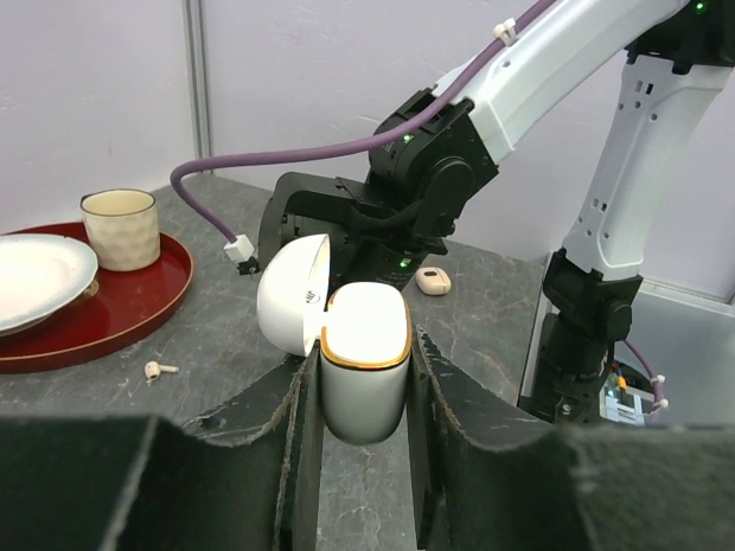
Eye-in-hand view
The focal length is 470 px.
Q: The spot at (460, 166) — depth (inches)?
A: 11.4 inches or so.
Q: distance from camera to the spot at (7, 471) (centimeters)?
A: The spot at (7, 471) sits about 3.2 centimeters away.
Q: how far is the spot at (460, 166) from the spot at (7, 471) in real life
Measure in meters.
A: ~0.282 meters
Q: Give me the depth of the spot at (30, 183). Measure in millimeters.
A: Roughly 686 millimeters from the viewpoint.
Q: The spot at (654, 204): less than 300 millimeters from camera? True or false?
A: False.
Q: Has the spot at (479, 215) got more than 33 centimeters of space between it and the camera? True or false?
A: True.
